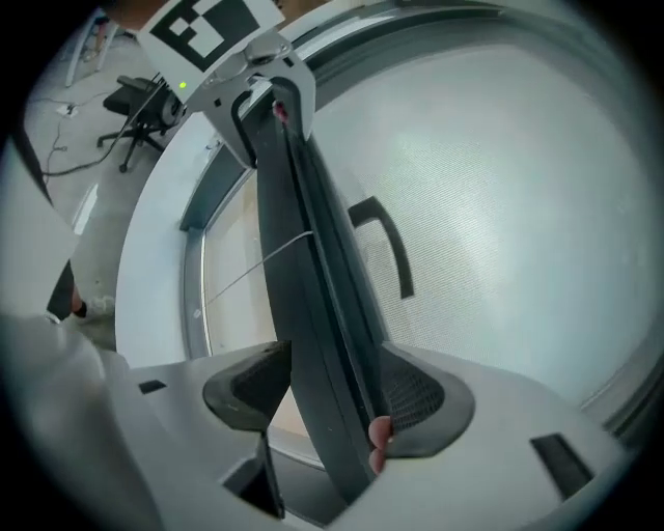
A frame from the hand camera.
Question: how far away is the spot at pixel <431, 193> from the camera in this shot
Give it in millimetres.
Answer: I'd estimate 170 mm.

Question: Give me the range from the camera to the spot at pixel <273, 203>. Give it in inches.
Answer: 7.7 in.

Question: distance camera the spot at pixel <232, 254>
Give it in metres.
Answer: Its depth is about 0.453 m.

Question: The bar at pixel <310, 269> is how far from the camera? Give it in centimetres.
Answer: Roughly 15.1 cm from the viewpoint.

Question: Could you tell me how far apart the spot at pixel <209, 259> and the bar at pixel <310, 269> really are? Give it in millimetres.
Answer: About 633 mm apart.

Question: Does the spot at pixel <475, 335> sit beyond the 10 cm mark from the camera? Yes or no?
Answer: Yes.

